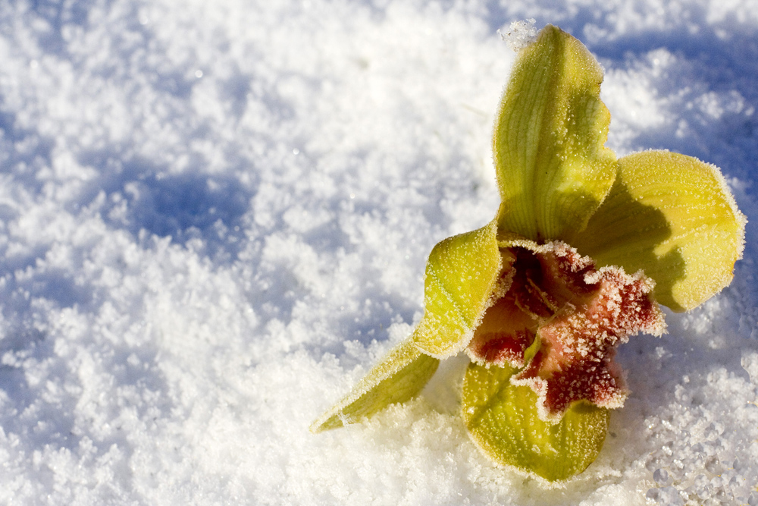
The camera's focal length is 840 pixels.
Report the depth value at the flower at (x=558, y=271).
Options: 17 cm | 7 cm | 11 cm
17 cm
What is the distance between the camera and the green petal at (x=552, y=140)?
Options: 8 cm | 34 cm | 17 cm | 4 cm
17 cm
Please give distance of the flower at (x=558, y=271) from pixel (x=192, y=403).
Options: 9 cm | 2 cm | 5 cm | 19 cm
9 cm
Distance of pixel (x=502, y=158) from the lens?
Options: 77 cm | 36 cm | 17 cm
17 cm
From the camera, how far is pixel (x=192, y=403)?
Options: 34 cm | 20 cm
20 cm
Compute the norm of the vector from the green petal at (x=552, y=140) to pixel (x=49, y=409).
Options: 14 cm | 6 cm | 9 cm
14 cm
